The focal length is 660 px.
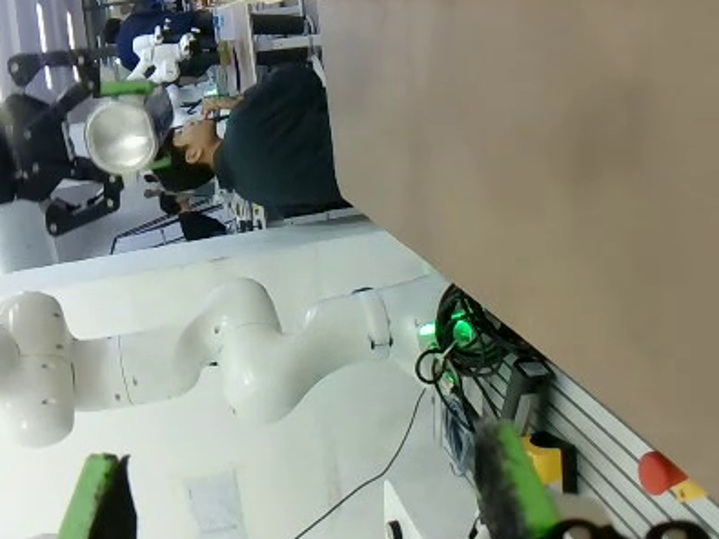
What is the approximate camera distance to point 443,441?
1.227 metres

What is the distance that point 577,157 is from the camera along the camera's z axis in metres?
0.462

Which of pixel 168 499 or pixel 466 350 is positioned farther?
pixel 168 499

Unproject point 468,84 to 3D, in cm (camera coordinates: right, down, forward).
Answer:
(10.5, -17.5, 60.3)

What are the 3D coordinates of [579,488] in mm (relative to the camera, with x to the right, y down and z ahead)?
(285, 278, 778)

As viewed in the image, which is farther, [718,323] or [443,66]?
[443,66]

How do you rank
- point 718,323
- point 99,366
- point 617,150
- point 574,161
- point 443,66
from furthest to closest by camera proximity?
point 99,366 → point 443,66 → point 574,161 → point 617,150 → point 718,323

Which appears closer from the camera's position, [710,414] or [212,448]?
[710,414]

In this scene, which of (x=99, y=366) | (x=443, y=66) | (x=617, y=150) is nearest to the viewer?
(x=617, y=150)

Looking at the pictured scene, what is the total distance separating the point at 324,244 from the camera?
192.6 centimetres

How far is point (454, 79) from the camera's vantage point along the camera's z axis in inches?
24.87

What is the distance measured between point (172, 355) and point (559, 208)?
62.5 centimetres

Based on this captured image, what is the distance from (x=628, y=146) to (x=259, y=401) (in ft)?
2.088

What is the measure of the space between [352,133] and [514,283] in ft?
1.575

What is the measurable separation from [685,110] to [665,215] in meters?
0.069

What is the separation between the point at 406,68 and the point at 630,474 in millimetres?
527

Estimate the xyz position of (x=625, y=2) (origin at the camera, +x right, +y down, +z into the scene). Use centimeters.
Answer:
(17.1, -16.8, 37.1)

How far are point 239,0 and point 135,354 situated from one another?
0.523m

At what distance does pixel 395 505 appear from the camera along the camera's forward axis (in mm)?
1197

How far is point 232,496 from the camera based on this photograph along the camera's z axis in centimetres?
218.8

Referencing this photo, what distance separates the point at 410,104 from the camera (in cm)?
75.5

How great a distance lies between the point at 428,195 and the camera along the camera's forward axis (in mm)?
759

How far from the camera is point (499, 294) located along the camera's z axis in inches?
24.70
